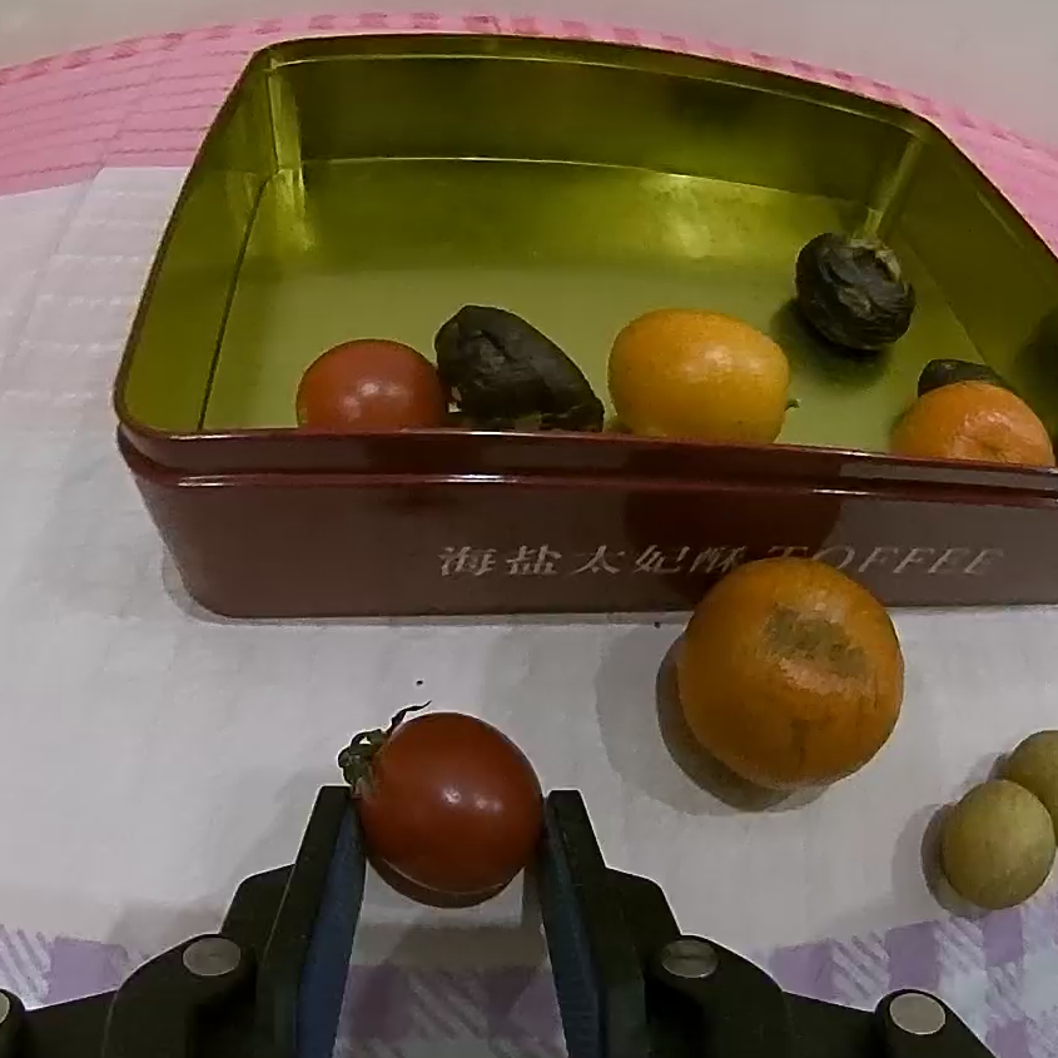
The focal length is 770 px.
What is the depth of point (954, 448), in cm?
13.8
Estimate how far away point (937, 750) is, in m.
0.137
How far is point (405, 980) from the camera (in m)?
0.116
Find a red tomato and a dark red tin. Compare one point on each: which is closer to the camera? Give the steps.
Red tomato: pixel (452, 804), depth ≈ 10.5 cm
Dark red tin: pixel (693, 544), depth ≈ 12.8 cm
Depths: 10.5 < 12.8
Closer: red tomato
